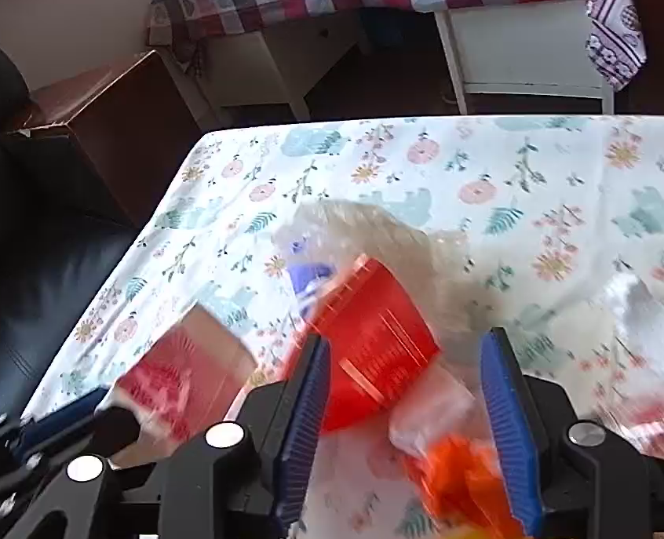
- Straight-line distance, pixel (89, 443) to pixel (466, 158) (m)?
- 0.277 m
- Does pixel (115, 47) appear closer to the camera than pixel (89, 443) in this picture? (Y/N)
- N
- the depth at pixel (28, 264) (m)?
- 0.764 m
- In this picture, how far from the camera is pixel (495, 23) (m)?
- 0.873 m
